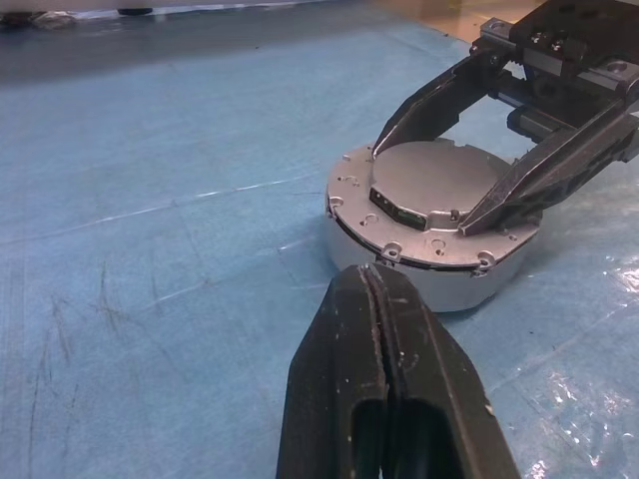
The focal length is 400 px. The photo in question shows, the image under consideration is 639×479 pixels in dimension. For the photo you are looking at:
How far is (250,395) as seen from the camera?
144mm

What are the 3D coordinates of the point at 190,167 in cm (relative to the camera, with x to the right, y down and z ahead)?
(-8.6, -5.1, 26.0)

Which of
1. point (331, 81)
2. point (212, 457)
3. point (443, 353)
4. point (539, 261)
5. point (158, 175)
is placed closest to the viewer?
point (443, 353)

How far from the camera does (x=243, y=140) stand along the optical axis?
286 mm

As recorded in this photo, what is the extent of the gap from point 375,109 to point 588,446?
0.264m

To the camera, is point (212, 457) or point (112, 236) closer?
point (212, 457)

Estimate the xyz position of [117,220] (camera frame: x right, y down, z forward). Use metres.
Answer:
(-0.113, -0.013, 0.219)

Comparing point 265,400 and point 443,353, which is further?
point 265,400

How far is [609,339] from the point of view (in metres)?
0.161

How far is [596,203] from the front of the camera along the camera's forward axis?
9.06 inches

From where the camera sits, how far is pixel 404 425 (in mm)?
61

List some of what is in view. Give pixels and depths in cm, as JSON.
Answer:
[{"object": "flat scratched lid", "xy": [431, 179], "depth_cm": 17.1}, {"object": "blue plastic-covered tabletop", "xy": [151, 200], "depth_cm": 23.4}, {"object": "motor housing", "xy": [429, 228], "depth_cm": 15.7}]

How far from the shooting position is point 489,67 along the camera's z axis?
0.181 meters

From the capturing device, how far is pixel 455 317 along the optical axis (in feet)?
0.555

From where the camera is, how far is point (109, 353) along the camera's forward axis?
0.157m

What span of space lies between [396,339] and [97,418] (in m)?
0.124

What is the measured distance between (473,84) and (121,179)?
21.3 centimetres
